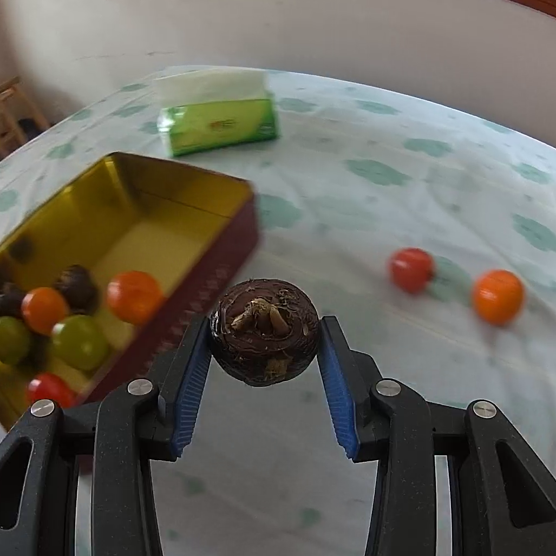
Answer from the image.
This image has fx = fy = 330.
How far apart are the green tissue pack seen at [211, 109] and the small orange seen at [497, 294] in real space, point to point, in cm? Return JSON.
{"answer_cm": 33.1}
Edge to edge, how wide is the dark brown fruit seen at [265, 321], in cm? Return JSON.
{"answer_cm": 3.6}
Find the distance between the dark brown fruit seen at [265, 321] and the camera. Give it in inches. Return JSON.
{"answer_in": 4.2}
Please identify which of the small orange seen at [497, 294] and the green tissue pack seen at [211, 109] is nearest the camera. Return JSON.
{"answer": "small orange"}
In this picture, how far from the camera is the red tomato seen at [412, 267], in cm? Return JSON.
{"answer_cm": 21.1}
